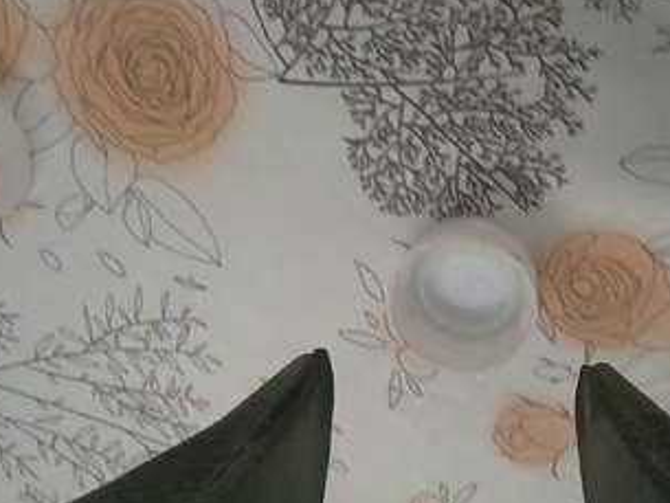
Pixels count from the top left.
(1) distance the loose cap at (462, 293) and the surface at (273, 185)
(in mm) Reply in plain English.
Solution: They're about 47 mm apart.
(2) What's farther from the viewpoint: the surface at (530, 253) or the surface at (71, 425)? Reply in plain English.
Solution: Looks like the surface at (71, 425).
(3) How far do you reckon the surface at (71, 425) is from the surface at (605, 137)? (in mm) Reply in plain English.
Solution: About 153 mm, straight-line.
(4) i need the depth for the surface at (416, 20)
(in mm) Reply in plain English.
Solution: 168 mm, roughly.
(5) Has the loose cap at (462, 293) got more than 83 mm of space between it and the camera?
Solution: Yes
